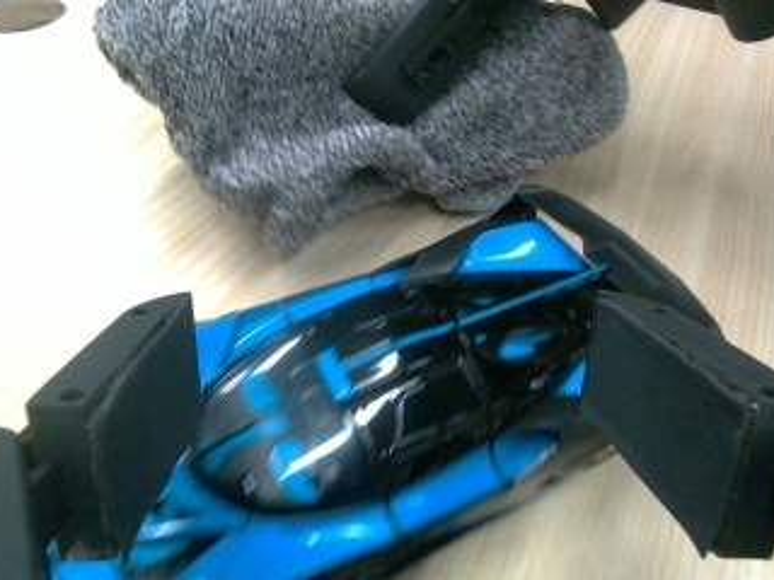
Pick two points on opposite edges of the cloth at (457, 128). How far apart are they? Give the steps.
True size ≈ 13.9 cm
Opposite edges: (165, 128), (615, 128)
Size in pixels = 615 − 165 = 450 px
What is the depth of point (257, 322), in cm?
12.6
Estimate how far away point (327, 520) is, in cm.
9.8
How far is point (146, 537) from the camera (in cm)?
9.7
